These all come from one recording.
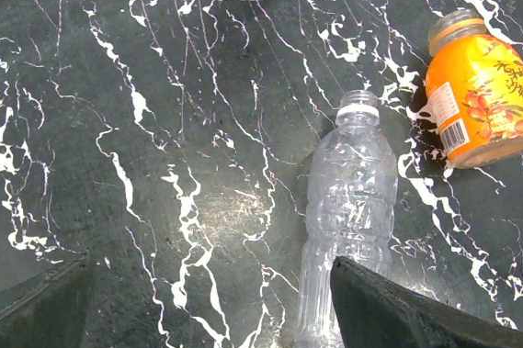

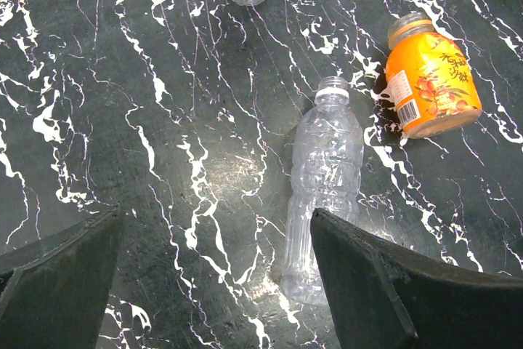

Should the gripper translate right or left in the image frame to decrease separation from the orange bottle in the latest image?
right
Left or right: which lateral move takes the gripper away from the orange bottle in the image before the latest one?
left
